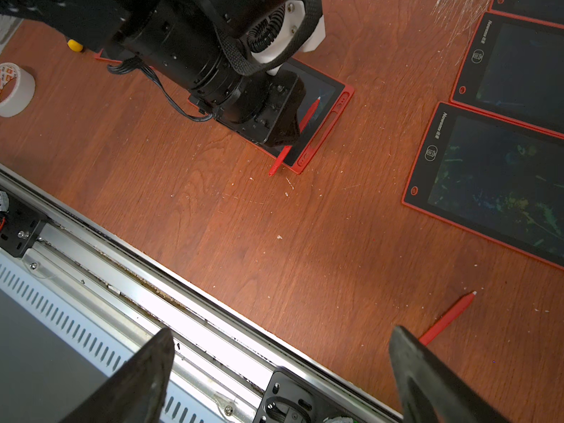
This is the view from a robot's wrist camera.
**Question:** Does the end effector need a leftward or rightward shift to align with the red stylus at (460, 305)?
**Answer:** right

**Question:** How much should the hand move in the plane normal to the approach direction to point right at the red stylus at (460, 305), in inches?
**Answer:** right: 7.8 inches, down: 5.0 inches

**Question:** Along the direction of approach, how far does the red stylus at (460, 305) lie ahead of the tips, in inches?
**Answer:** 5.3 inches

